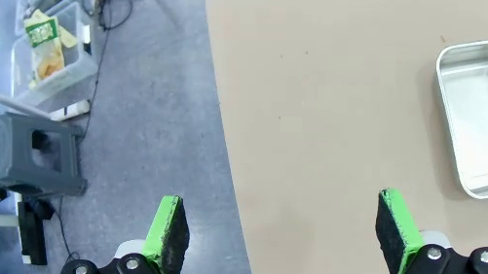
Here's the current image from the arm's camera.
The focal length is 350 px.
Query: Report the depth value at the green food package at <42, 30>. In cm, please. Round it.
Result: 150
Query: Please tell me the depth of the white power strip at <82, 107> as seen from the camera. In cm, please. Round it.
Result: 156
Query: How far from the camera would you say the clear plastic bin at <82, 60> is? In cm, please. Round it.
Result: 150
